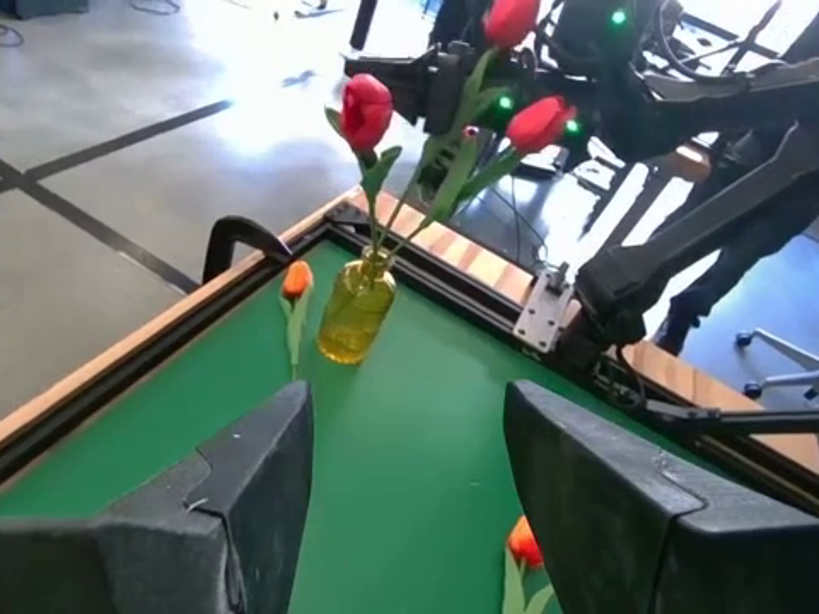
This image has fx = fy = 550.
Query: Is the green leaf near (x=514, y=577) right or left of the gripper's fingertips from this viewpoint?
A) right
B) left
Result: A
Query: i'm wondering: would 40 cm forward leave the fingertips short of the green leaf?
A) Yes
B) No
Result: B
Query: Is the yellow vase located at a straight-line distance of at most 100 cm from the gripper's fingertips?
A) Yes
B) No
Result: A
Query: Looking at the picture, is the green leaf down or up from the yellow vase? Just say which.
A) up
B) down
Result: B
